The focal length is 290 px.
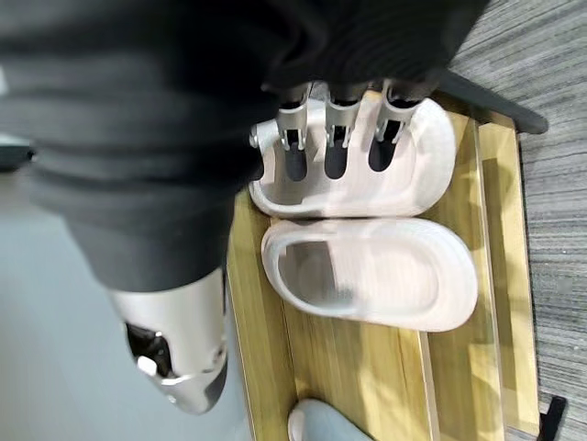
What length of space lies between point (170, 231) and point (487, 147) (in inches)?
21.53

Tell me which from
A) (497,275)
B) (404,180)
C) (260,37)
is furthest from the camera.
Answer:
(497,275)

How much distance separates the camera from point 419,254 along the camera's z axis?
208 mm

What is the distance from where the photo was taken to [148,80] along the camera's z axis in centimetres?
3.8

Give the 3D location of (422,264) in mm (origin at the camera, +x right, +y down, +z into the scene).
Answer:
(104, 22, 208)

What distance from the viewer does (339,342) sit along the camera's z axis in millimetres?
325

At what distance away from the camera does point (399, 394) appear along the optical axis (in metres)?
0.27

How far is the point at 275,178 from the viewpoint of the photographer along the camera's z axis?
27.6 cm

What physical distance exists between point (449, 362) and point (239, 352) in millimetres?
278

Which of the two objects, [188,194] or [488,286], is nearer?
[188,194]

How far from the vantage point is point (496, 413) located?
349mm

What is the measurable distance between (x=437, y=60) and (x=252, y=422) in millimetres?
403

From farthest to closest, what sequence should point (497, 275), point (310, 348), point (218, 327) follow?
point (497, 275) → point (310, 348) → point (218, 327)

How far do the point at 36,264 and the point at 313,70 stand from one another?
0.991 feet

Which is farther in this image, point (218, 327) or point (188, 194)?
point (218, 327)

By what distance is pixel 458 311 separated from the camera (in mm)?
195

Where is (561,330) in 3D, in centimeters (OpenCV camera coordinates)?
(49.1, 16.7, 49.2)

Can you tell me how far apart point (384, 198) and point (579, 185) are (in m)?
0.46

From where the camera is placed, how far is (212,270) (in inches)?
2.40

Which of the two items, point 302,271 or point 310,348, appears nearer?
point 302,271

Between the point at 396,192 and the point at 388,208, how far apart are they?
0.045 feet

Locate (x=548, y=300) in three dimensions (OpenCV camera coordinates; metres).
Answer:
(0.474, 0.118, 0.502)

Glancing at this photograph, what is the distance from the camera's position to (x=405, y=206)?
21.3 centimetres
